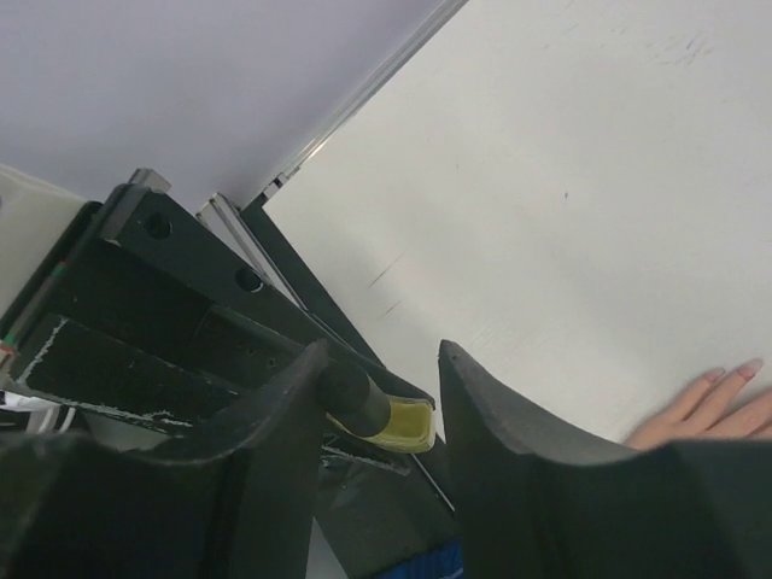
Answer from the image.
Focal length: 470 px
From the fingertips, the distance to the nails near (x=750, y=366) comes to 15.9 inches.
